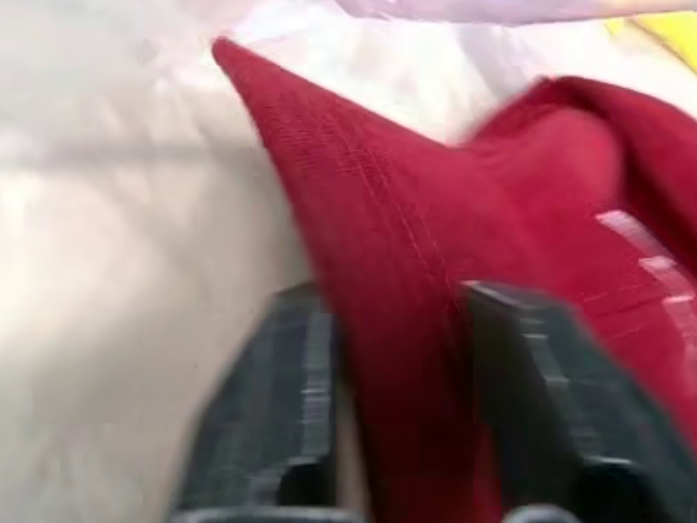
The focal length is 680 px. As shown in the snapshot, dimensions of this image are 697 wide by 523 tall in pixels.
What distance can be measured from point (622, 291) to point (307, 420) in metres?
0.124

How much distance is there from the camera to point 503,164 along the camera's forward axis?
191 mm

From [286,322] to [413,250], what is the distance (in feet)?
0.100

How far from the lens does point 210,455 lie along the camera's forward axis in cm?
6.5

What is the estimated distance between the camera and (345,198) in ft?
0.356

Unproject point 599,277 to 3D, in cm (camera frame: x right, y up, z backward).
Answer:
(6.2, -0.4, -16.7)

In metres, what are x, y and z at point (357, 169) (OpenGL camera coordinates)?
(0.001, 0.015, -0.112)

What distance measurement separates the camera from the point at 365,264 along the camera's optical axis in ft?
0.342

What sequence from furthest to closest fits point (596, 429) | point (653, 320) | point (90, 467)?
1. point (653, 320)
2. point (90, 467)
3. point (596, 429)

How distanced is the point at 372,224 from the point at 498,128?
14.5cm

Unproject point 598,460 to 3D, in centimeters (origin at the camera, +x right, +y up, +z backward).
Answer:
(2.4, -1.9, -6.4)

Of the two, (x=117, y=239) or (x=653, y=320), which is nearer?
(x=117, y=239)

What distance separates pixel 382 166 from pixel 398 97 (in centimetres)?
12.0

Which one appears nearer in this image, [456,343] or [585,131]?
[456,343]

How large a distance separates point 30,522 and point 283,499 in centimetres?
4.8

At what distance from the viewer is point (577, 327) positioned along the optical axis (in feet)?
0.274

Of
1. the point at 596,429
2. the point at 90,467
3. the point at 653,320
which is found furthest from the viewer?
the point at 653,320

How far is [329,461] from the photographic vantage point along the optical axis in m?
0.064

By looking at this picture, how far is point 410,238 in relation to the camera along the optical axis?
10.9cm

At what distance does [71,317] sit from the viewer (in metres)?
0.107

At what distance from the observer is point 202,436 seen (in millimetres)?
67

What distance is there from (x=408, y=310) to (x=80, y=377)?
5.0cm

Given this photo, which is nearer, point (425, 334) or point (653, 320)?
point (425, 334)
